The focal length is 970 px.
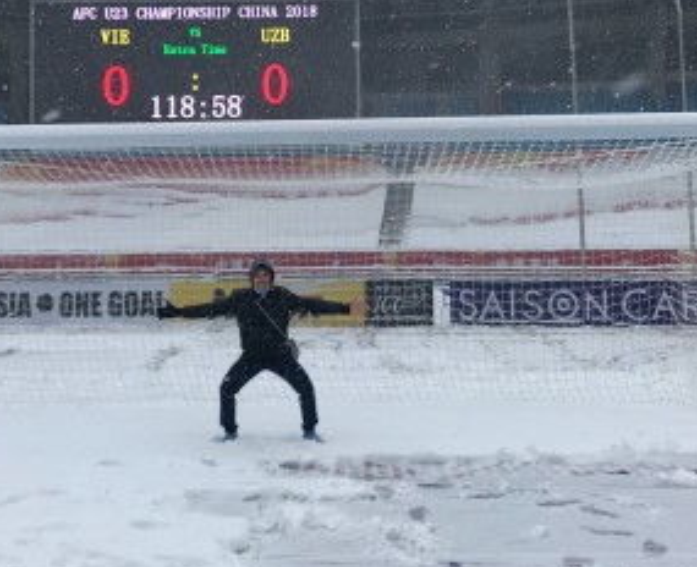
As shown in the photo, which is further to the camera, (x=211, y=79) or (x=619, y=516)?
(x=211, y=79)

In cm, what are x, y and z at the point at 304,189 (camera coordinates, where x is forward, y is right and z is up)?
(1585, -72, 154)

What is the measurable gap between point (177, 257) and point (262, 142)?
8216mm

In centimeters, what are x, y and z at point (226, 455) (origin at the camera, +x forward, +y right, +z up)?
(741, -91, -127)

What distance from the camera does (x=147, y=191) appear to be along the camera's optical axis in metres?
15.3

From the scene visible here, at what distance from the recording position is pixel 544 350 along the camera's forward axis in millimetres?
14032

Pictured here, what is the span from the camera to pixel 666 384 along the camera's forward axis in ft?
36.3

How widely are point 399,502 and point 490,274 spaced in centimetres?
939

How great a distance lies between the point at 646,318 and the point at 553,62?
22570 mm

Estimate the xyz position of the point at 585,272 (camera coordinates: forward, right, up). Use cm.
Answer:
(1584, 380, 20)

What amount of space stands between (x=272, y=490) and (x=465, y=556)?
1649mm

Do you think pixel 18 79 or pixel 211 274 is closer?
pixel 211 274

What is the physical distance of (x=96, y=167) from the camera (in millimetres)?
12970

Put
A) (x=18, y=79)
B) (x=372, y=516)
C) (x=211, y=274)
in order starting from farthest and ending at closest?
(x=18, y=79) > (x=211, y=274) > (x=372, y=516)

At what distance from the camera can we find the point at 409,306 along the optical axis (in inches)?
627

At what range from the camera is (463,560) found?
5.22 meters

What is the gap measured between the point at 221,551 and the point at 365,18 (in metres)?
29.6

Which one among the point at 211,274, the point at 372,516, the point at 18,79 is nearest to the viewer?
the point at 372,516

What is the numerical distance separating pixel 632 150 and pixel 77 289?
6728 mm

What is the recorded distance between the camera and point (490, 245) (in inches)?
641

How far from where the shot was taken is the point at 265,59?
16263mm

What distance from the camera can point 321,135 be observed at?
28.5 feet

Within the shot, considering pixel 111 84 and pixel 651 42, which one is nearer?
pixel 111 84
